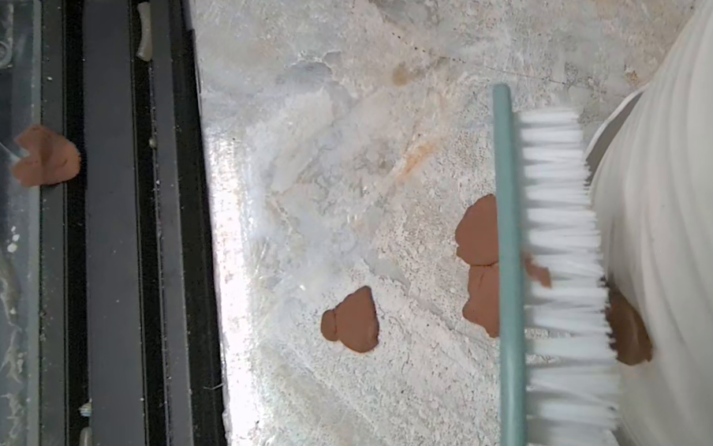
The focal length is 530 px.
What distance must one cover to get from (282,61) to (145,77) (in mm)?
62

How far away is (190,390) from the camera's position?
0.825 ft

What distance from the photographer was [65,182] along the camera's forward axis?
0.877ft

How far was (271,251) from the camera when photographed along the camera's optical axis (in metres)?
0.254

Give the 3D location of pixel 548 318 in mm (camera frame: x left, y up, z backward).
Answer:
(-34, -16, -90)

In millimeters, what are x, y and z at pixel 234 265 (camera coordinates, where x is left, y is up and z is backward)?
(50, -17, -256)

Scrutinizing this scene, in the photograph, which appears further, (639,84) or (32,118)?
(32,118)

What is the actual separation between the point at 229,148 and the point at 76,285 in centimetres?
8.1

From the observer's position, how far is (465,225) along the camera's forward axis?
0.239 m

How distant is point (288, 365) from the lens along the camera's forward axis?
9.80 inches

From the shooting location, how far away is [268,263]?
0.254m

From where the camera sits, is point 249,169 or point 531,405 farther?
point 249,169

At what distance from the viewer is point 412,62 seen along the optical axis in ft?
0.829

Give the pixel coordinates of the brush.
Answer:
[557, 277]

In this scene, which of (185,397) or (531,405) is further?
(185,397)

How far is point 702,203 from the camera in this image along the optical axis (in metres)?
0.075

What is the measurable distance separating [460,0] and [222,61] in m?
0.114

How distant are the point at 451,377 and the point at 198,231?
12.8 centimetres
